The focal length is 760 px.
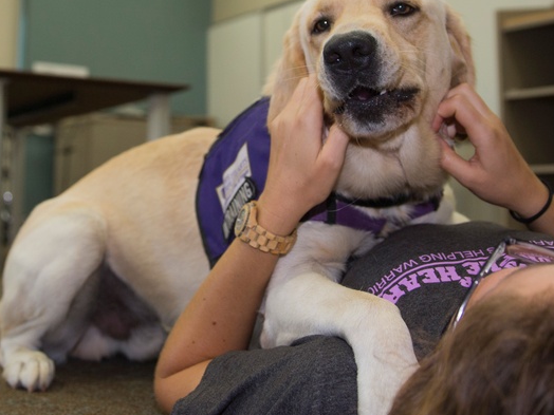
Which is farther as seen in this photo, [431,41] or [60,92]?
[60,92]

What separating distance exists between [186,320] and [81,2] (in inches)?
297

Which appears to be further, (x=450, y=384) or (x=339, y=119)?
(x=339, y=119)

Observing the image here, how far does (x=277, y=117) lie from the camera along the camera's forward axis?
1.25 metres

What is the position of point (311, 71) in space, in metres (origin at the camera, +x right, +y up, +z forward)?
(0.06, 0.25, 1.37)

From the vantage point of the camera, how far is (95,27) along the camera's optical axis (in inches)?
323

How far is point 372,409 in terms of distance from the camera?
0.87 meters

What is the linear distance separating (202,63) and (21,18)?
2096 mm

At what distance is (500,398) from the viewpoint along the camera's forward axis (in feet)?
2.03

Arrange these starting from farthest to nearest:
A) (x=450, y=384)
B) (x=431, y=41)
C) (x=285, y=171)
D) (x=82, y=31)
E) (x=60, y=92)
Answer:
(x=82, y=31)
(x=60, y=92)
(x=431, y=41)
(x=285, y=171)
(x=450, y=384)

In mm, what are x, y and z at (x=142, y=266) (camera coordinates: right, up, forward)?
(-287, -125, 1631)

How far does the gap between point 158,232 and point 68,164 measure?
620 centimetres

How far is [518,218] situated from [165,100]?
2904 mm

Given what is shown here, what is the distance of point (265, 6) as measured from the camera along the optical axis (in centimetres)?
803

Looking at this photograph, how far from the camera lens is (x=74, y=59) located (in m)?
8.05

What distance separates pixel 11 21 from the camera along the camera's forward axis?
783 centimetres

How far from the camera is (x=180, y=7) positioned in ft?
28.6

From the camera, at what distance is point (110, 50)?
8303mm

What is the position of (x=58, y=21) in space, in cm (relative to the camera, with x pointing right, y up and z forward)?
(-233, 198, 798)

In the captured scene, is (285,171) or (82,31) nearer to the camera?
(285,171)

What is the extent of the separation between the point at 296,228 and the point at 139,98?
9.46 ft

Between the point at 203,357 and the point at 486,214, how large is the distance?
3.57 metres

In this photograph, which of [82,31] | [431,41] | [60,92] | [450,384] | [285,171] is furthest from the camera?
[82,31]
